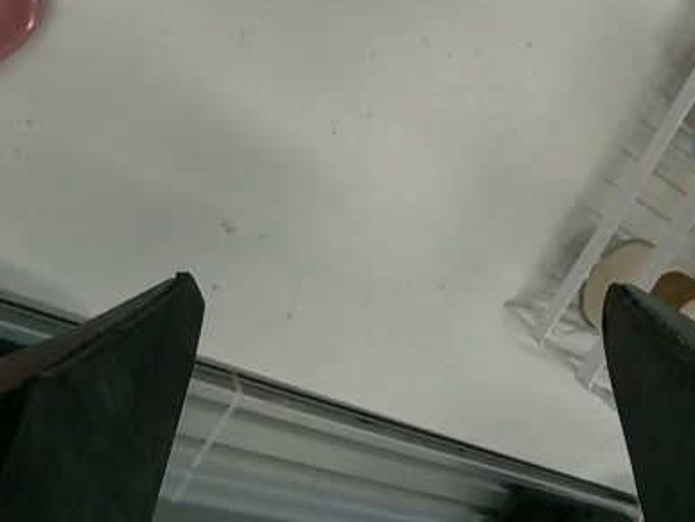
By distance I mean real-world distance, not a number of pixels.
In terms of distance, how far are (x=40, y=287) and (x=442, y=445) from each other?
1.097 feet

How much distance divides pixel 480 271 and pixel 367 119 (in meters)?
0.156

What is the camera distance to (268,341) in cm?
47.4

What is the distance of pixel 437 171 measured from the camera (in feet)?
1.514

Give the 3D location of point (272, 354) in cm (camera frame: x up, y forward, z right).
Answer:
(-6.1, 47.9, -4.8)

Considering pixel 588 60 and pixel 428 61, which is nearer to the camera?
pixel 428 61

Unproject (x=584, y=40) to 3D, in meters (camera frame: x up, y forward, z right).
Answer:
(0.150, 0.456, 0.161)

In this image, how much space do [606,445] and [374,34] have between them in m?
0.483

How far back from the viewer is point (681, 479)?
0.101m

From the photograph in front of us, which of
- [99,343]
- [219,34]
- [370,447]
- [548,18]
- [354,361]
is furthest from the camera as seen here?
[370,447]

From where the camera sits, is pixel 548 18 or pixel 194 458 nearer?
pixel 548 18

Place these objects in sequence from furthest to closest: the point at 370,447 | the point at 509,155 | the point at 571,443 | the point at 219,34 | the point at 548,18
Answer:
the point at 571,443, the point at 370,447, the point at 509,155, the point at 548,18, the point at 219,34

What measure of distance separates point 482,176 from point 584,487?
1.268 ft

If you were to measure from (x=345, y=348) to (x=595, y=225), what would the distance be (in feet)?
0.717

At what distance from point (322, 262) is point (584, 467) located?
38.9 cm

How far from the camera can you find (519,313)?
21.59 inches

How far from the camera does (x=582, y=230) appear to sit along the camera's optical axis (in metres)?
0.535

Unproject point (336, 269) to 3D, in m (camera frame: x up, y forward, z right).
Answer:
(-0.005, 0.468, -0.006)

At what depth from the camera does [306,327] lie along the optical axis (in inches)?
18.89

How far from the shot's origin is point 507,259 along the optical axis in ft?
1.705

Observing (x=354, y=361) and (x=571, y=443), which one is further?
(x=571, y=443)

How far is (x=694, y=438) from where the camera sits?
0.313 feet

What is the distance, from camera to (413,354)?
528 millimetres
